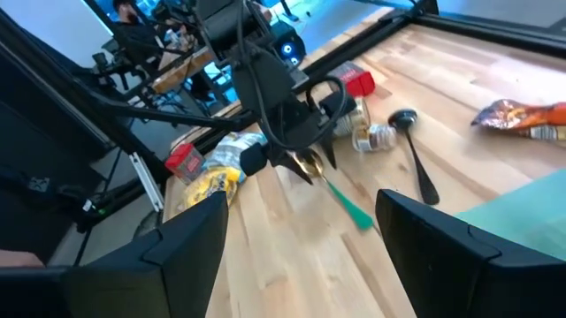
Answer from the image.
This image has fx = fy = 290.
how far in front of the tool tip is the food packet seen at (535, 122), along the approach
[A] 0.426 metres
[B] 0.764 metres
[C] 0.237 metres
C
teleop check: sideways distance from claw to the food packet seen at (535, 122)?
[A] left: 0.292 metres
[B] right: 0.292 metres
B
